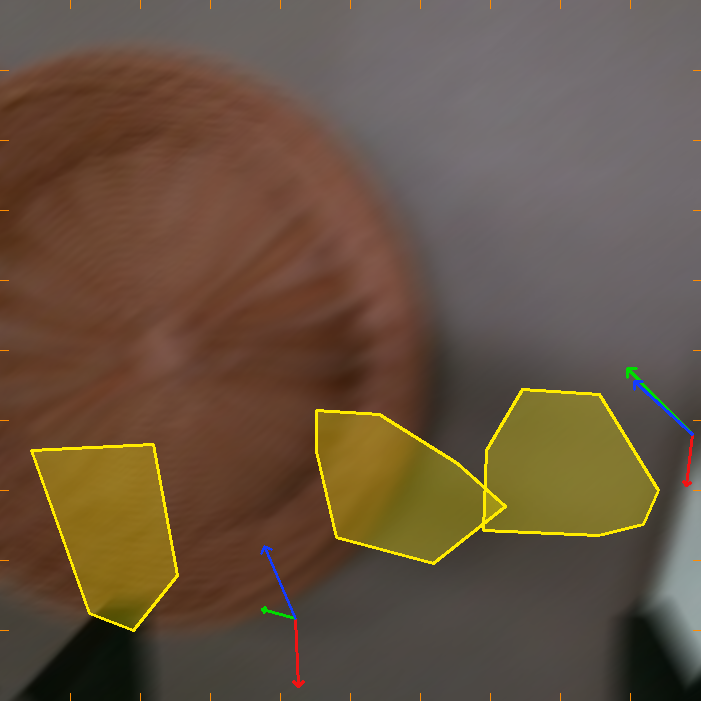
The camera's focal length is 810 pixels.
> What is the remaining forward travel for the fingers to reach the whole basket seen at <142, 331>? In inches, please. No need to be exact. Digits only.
11
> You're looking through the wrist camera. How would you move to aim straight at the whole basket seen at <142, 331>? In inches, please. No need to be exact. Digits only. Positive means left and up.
[+6, +1]
